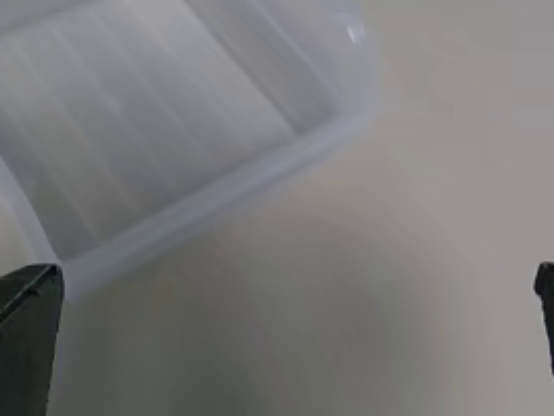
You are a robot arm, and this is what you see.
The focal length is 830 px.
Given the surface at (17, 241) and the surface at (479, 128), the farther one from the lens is the surface at (479, 128).
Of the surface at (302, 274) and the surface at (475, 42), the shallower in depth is the surface at (302, 274).
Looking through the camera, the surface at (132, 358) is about 20 cm away.
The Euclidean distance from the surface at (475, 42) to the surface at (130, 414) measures 16 cm.
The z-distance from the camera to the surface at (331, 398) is 20 cm.
